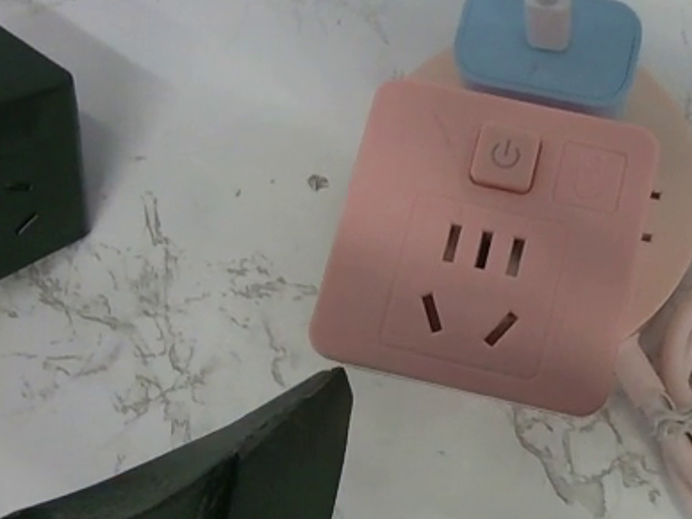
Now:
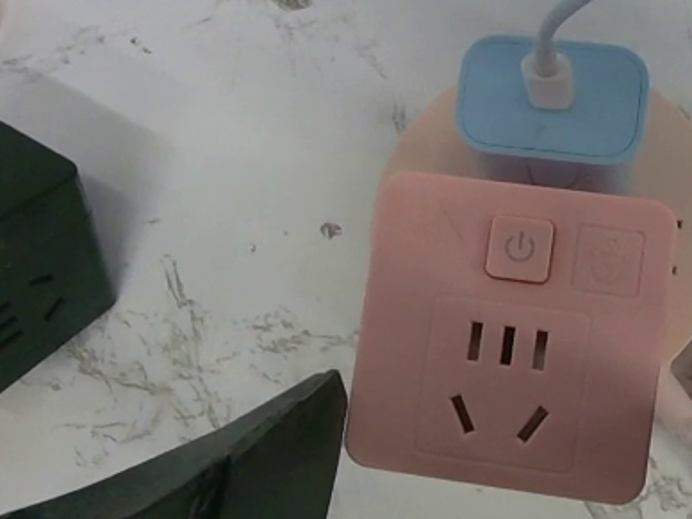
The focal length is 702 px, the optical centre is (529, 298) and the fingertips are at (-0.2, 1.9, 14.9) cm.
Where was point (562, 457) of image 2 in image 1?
[527, 363]
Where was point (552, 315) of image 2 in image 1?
[530, 224]
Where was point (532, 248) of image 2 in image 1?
[517, 157]
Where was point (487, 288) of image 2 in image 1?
[469, 192]
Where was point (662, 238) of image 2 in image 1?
[643, 162]
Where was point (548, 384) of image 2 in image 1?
[520, 291]
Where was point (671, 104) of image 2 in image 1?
[661, 89]
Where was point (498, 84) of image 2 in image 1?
[498, 21]
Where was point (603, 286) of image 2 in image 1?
[583, 201]
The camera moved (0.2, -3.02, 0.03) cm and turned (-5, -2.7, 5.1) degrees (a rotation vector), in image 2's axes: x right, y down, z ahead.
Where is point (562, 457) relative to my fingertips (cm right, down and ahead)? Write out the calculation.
Match in image 1: (527, 363)
Lens distortion: small
Without the rotation = (527, 363) rotated by (5, 2.7, -5.1) degrees = (563, 300)
Parallax in y = 300 - 457 = -157 px
Pixels from centre = 300 - 298 = 2 px
Depth = (focal length · move down - pixels from centre · move ahead) / parallax = (702 · (-3.02) - 2 · 0.03) / (-157) = (-2120.04 - 0.06) / (-157) = -2120.1 / (-157) = 13.5 cm
Right of the camera = (x - centre x) · depth / focal length = (562 - 529) · 13.5 / 702 = 0.6 cm
Down from the camera = (y - centre y) · depth / focal length = (457 - 298) · 13.5 / 702 = 3.1 cm
From the fingertips = (right, down, depth) - fingertips = (0.6, 3.1, 13.5) - (-0.2, 1.9, 14.9) = (0.8, 1.2, -1.4) cm
Would the fingertips close on that exact spot? yes
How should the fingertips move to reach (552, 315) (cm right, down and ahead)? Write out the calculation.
Match in image 1: (530, 224)
Lens distortion: small
Without the rotation = (530, 224) rotated by (5, 2.7, -5.1) degrees = (554, 160)
Parallax in y = 160 - 315 = -155 px
Pixels from centre = 160 - 298 = -138 px
Depth = (focal length · move down - pixels from centre · move ahead) / parallax = (702 · (-3.02) - (-138) · 0.03) / (-155) = (-2120.04 - (-4.14)) / (-155) = -2115.9 / (-155) = 13.7 cm
Right of the camera = (x - centre x) · depth / focal length = (552 - 529) · 13.7 / 702 = 0.4 cm
Down from the camera = (y - centre y) · depth / focal length = (315 - 298) · 13.7 / 702 = 0.3 cm
From the fingertips = (right, down, depth) - fingertips = (0.4, 0.3, 13.7) - (-0.2, 1.9, 14.9) = (0.6, -1.6, -1.2) cm
Would the fingertips close on that exact spot? no
